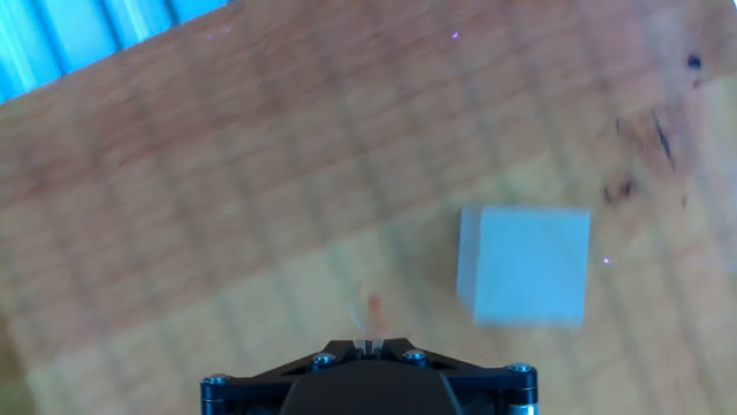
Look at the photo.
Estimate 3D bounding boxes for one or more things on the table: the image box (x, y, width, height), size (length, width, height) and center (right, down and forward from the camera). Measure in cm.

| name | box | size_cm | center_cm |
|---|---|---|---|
| light blue cube | [457, 205, 133, 122] | [7.9, 6.1, 6.0] | [8.5, 3.8, 30.7] |

